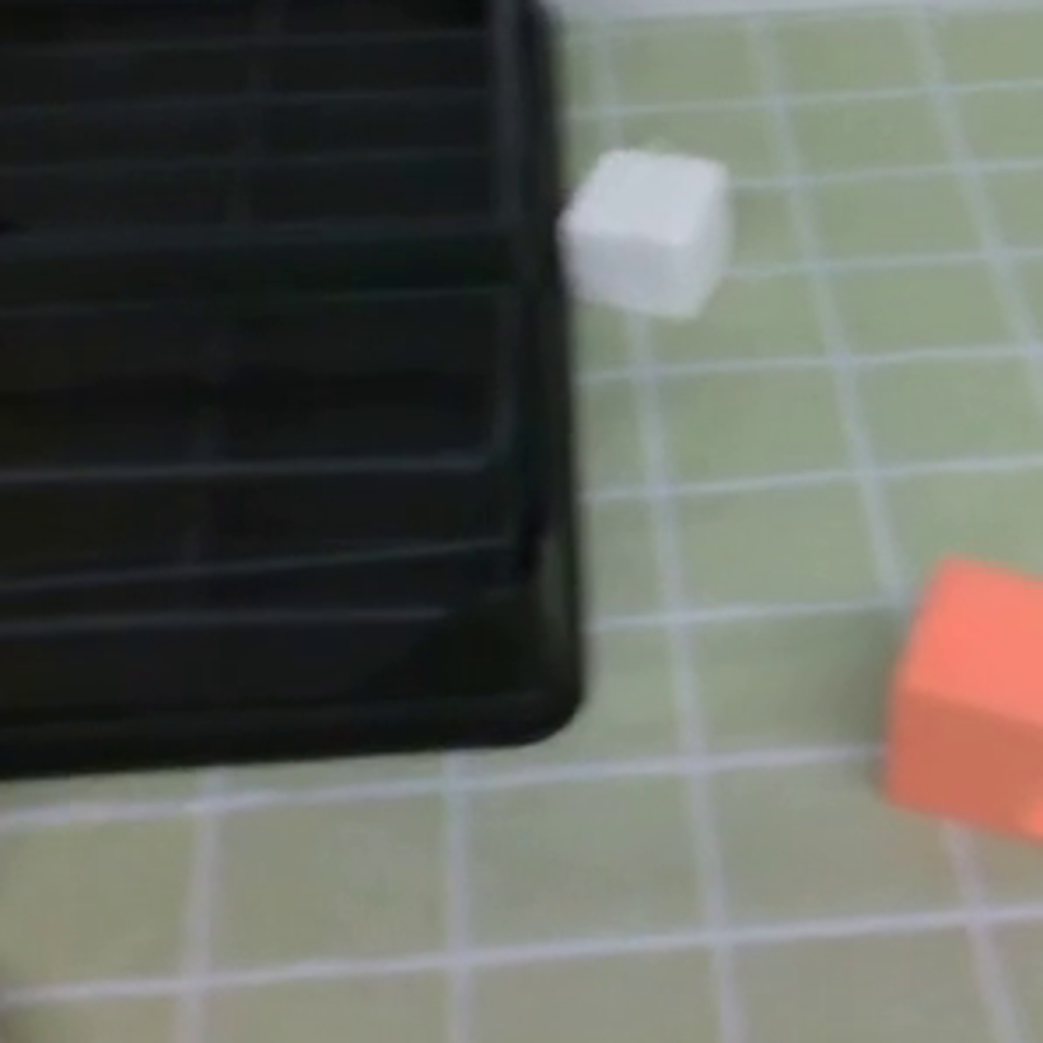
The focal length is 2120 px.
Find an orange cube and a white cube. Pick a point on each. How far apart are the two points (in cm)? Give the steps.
Orange cube: pixel (999, 698), depth ~ 38.5 cm
White cube: pixel (645, 225), depth ~ 51.7 cm
Offset across the image ~ 11.3 cm
Depth offset = 51.7 - 38.5 = 13.2 cm
Straight-line distance = sqrt(offset across the image**2 + depth offset**2) = sqrt(11.3**2 + 13.2**2) = 17.4 cm
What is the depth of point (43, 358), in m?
0.49
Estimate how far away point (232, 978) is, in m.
0.39
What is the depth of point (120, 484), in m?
0.44
